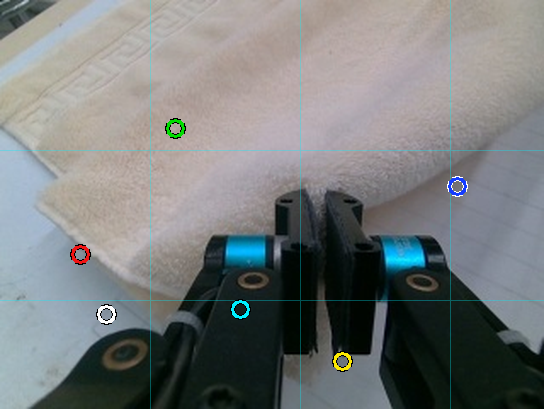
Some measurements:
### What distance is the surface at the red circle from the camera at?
around 23.2 cm

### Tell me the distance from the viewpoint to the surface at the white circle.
around 21.0 cm

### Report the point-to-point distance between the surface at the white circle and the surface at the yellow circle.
around 13.3 cm

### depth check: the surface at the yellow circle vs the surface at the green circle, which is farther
the surface at the green circle

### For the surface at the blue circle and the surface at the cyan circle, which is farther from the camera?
the surface at the blue circle

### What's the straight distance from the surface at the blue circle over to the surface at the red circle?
around 24.0 cm

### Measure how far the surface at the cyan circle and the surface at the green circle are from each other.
around 18.9 cm

